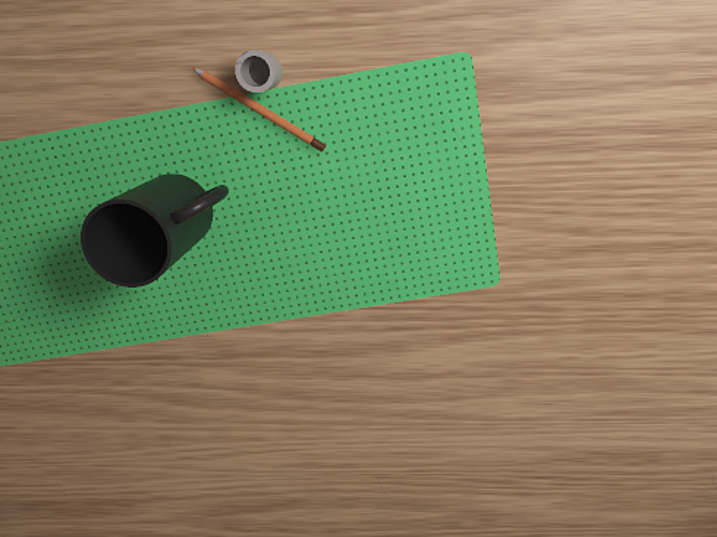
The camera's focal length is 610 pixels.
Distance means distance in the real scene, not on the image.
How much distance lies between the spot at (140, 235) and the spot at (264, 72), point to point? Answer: 18 cm.
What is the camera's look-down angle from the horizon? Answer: 71°.
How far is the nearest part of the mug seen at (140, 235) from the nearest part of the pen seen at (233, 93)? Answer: 7 cm.
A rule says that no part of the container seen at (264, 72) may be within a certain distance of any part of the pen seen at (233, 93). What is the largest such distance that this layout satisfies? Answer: 1 cm.
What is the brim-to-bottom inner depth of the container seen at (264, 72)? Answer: 3 cm.
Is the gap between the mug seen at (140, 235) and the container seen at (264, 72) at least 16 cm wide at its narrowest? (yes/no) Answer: No.
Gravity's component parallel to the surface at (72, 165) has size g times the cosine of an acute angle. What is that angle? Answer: 90°.
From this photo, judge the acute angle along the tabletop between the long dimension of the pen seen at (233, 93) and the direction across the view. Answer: 31°.
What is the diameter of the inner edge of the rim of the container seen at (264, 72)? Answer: 2 cm.
